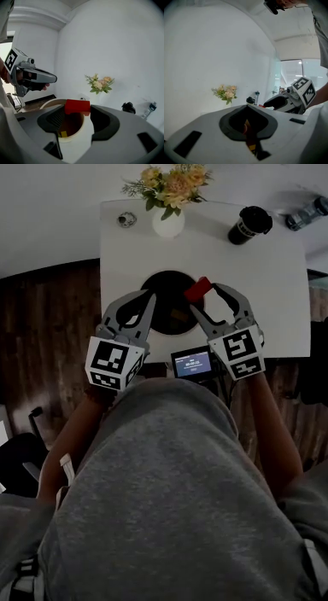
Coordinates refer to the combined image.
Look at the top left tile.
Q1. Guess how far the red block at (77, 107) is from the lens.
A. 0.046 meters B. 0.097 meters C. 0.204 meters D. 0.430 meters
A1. B

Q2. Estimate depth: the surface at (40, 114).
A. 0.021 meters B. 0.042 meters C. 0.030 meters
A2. B

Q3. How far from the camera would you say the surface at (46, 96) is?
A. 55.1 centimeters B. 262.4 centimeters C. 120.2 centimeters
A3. C

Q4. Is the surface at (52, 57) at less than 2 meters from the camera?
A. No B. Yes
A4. B

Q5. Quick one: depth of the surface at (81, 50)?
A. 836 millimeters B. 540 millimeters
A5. B

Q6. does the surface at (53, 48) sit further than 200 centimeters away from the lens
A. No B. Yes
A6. A

